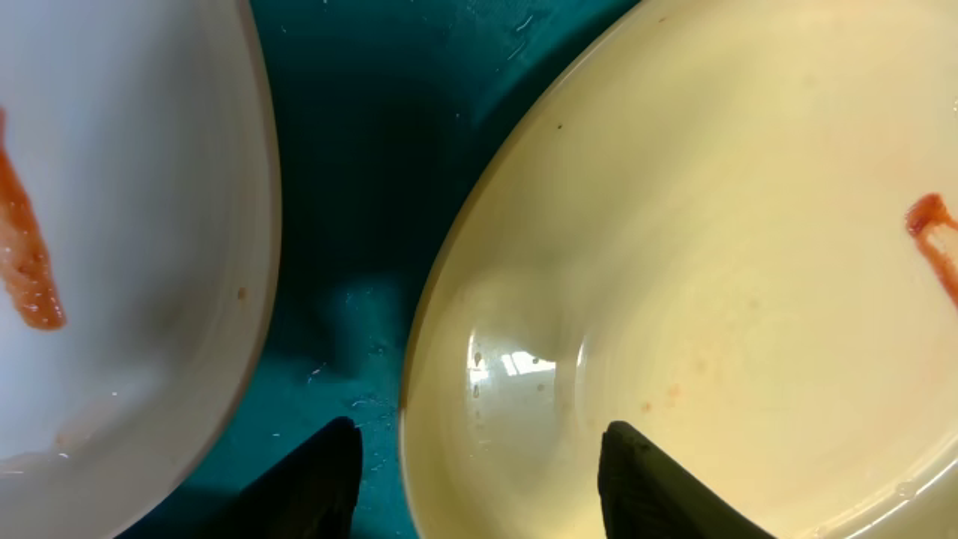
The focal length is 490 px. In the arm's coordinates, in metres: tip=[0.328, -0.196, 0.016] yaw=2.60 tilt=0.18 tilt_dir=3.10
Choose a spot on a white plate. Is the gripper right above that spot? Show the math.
White plate: at (135, 92)
Going straight down, the gripper lands at: (467, 395)
Offset right in the picture ≈ -0.054 m
Offset up in the picture ≈ 0.063 m
Picture right, in the arm's axes = (cos(yaw), sin(yaw)) = (cos(2.60), sin(2.60)) = (-0.857, 0.516)
Picture up, in the arm's axes = (-sin(yaw), cos(yaw)) = (-0.516, -0.857)
Move = offset right × picture right + offset up × picture up = -0.054 × (-0.857, 0.516) + 0.063 × (-0.516, -0.857) = (0.014, -0.082) m
Target = tip + move = (0.328, -0.196) + (0.014, -0.082) = (0.342, -0.278) m
Length of the move = √(0.014² + (-0.082)²) = 0.083 m
Lined up (within 0.02 m)? 0.083 ≥ 0.02, so no
